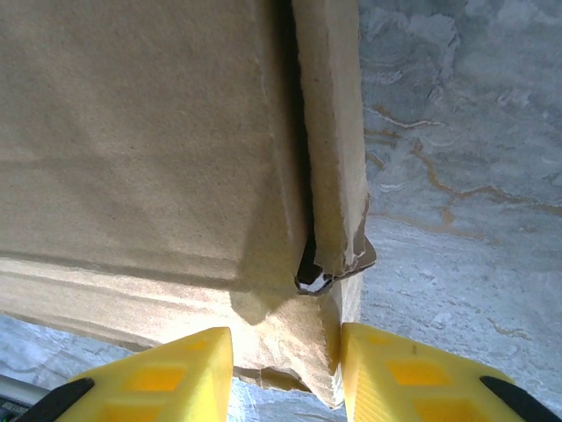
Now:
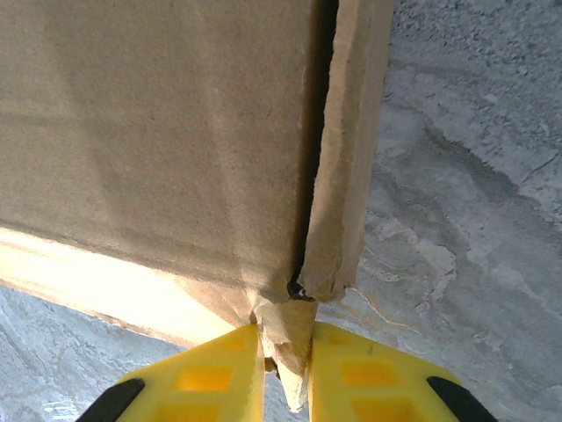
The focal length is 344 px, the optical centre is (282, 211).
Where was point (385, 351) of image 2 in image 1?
on the gripper
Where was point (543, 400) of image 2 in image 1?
out of view
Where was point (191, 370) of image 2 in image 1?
on the gripper
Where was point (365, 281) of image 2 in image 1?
[370, 94]
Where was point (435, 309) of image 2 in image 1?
[449, 90]
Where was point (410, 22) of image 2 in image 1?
out of view
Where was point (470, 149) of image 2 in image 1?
out of view
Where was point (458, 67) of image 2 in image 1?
out of view
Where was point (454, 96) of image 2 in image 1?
out of view
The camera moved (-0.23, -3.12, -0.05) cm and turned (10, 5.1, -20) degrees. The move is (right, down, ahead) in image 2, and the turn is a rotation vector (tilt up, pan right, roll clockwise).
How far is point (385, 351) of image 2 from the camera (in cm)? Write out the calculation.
Match in image 1: it moves with the camera, so can't triangulate
Estimated depth ~ 7.3 cm
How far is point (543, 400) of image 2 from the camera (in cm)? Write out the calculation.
Match in image 1: out of view, so can't triangulate
Estimated depth ~ 10.0 cm
